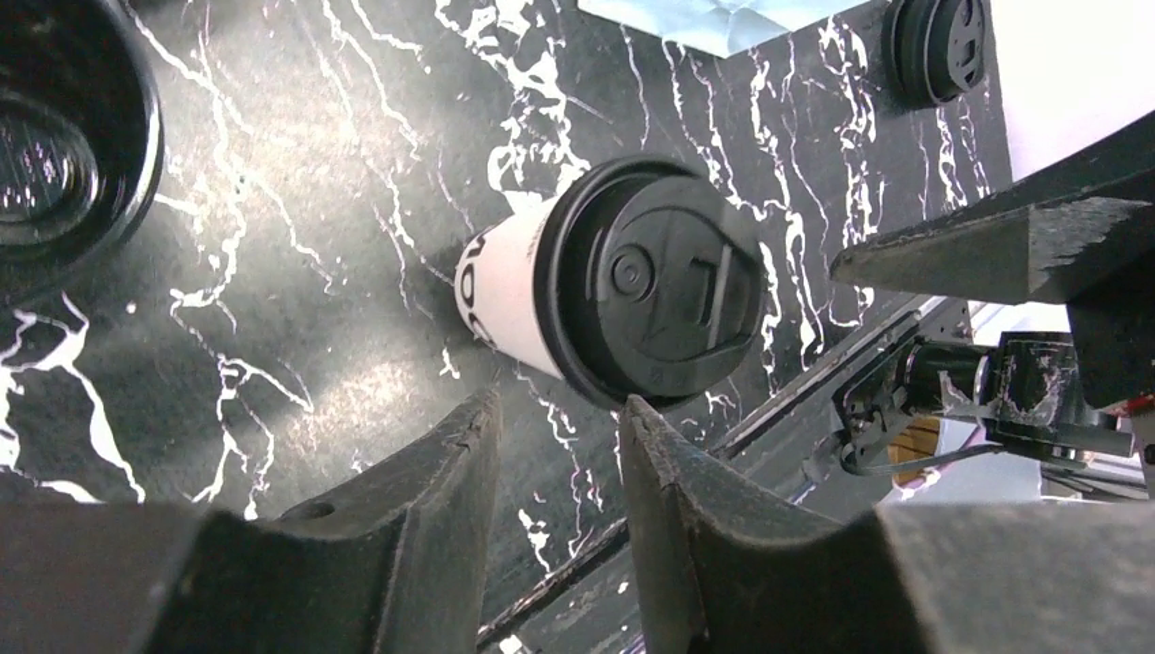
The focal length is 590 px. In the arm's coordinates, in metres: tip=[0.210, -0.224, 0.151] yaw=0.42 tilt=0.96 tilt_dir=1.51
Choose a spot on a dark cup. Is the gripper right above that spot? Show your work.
Dark cup: pixel (82, 149)
Spot straight below the gripper: (391, 356)
Gap right in the picture ≈ -0.106 m
Gap up in the picture ≈ 0.077 m
Picture right, in the arm's axes = (cos(yaw), sin(yaw)) = (cos(0.42), sin(0.42)) = (0.913, 0.408)
Picture up, in the arm's axes = (-sin(yaw), cos(yaw)) = (-0.408, 0.913)
Move = gap right × picture right + gap up × picture up = -0.106 × (0.913, 0.408) + 0.077 × (-0.408, 0.913) = (-0.128, 0.027) m
Target = tip + move = (0.210, -0.224) + (-0.128, 0.027) = (0.082, -0.197) m
Length of the move = √((-0.128)² + 0.027²) = 0.131 m
Lined up (within 0.02 m)? 0.131 ≥ 0.02, so no
